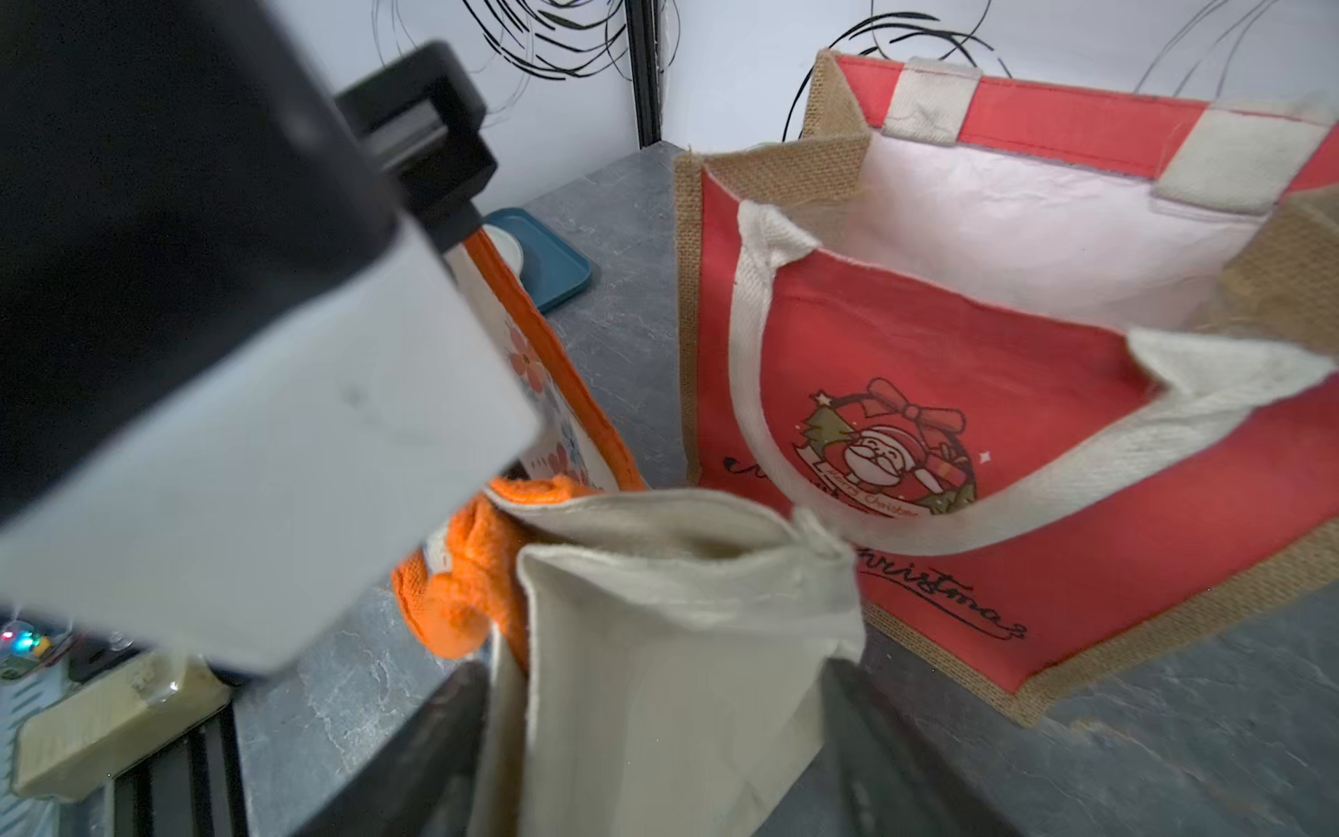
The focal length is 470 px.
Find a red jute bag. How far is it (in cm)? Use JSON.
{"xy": [1104, 390], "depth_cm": 15.0}
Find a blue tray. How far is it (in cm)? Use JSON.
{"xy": [555, 274], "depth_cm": 57.0}
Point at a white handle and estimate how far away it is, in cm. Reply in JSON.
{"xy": [1099, 469], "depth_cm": 15.2}
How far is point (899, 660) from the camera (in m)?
0.294
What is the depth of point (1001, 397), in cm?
19.0
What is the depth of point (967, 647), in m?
0.282
